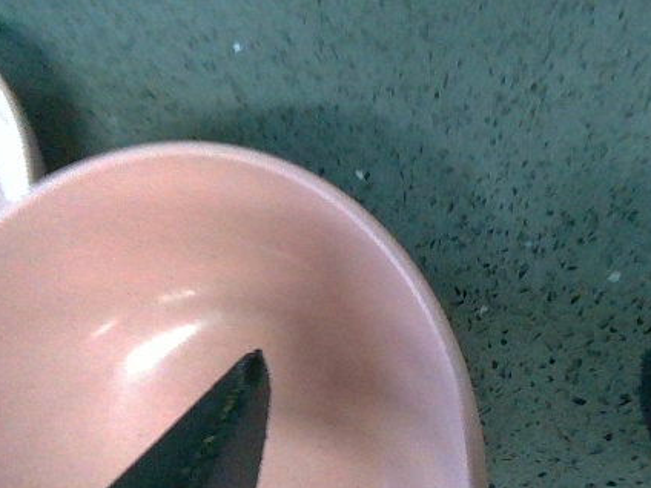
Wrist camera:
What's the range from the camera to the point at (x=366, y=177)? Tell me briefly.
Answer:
The point at (x=366, y=177) is at a depth of 179 millimetres.
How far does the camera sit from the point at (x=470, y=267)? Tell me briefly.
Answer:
The distance between the lens and the point at (x=470, y=267) is 163 millimetres.
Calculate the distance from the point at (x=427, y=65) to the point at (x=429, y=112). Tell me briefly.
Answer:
The point at (x=427, y=65) and the point at (x=429, y=112) are 16 millimetres apart.
